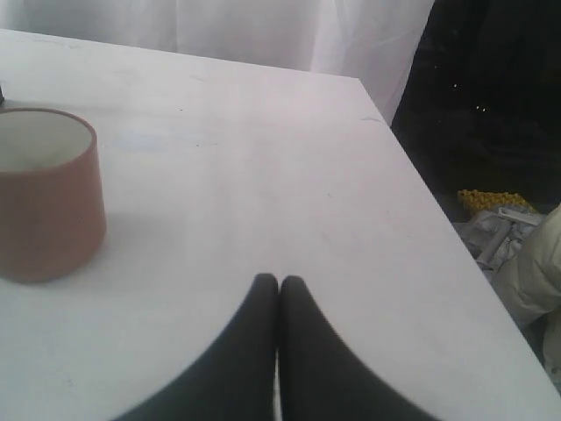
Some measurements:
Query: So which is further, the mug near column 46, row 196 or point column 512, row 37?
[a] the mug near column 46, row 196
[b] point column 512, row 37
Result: b
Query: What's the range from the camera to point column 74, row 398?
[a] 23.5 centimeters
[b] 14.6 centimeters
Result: a
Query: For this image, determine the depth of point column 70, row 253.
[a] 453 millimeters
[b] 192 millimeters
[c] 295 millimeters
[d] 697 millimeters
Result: c
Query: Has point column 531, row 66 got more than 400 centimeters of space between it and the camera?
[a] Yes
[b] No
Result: b
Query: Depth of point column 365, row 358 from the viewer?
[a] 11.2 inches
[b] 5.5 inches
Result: a
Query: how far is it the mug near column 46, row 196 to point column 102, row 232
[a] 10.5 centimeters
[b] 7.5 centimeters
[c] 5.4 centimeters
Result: b
